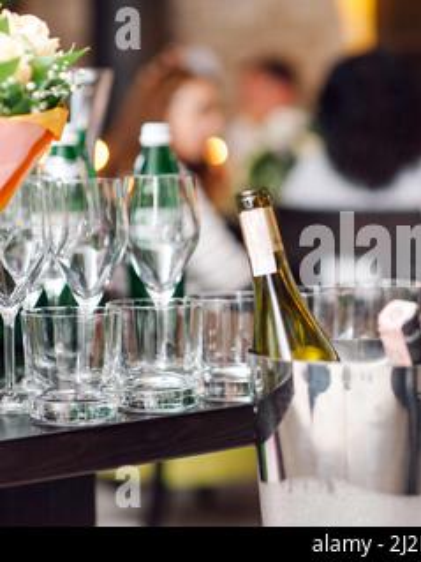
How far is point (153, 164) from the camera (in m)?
2.316
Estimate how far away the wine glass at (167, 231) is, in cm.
213.7
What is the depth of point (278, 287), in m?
2.001
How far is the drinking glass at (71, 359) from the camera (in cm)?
195.2
